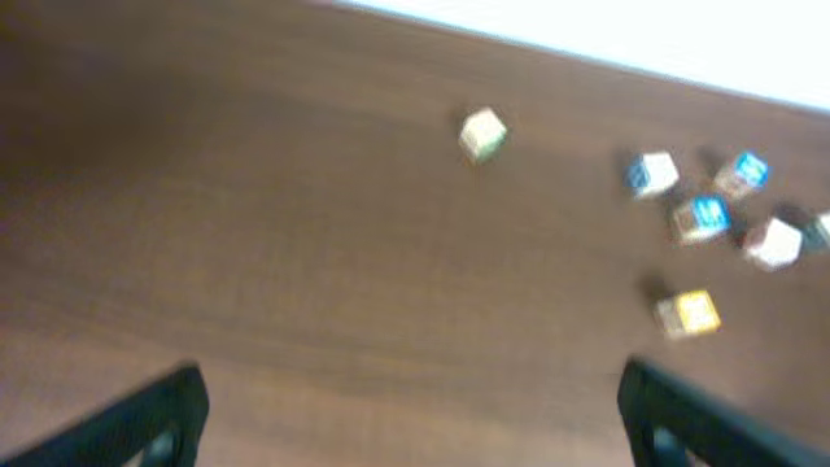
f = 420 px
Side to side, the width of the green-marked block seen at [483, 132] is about 5 centimeters.
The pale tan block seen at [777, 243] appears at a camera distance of 41 centimeters.
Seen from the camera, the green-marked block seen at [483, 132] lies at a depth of 41 centimeters.
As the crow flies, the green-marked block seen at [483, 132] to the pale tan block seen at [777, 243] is 31 centimeters.
